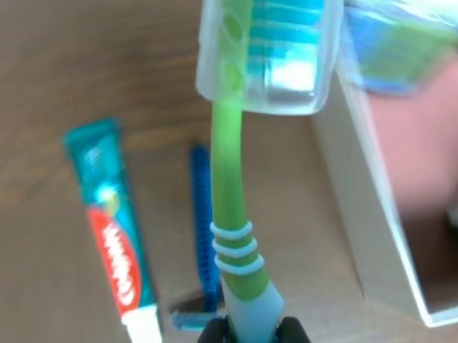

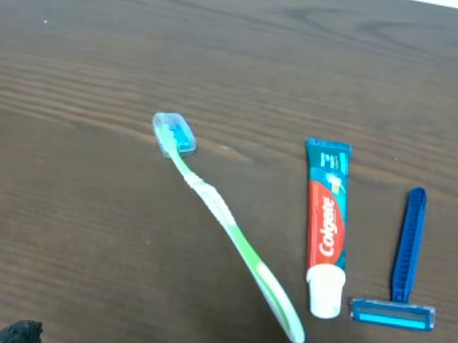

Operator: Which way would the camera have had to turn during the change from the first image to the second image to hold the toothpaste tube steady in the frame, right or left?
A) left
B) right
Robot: B
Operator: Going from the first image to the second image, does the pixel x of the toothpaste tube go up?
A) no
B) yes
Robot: B
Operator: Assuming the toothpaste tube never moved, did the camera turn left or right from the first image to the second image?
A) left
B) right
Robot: A
